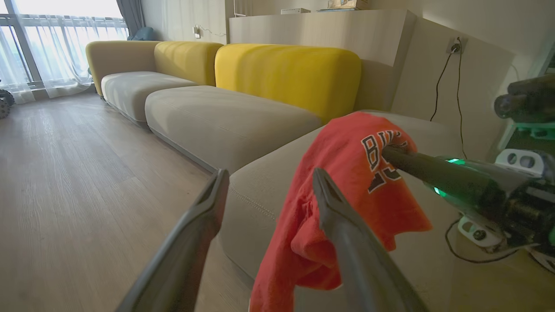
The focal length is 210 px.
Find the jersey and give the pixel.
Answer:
[347, 182]

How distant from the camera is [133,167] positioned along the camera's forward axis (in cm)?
121.6

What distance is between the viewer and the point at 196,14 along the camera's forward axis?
7.172 feet

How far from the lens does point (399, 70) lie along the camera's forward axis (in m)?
1.314

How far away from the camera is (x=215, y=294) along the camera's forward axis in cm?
61.9

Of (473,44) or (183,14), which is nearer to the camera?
(473,44)

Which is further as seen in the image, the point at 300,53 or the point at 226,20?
the point at 226,20

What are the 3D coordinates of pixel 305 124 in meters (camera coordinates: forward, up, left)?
(1.082, 0.130, -0.150)

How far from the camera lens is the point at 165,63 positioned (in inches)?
87.83

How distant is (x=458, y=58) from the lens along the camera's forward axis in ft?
3.833

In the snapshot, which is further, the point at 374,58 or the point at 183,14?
the point at 183,14

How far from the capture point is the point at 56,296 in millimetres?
583

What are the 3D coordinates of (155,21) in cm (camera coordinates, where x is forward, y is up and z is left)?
(280.2, 173.5, 162.1)

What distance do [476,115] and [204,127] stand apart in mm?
1498

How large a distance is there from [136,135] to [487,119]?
2.283 m

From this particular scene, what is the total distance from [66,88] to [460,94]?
3985 millimetres

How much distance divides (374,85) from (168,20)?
8.570 ft

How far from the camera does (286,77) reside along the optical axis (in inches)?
50.37
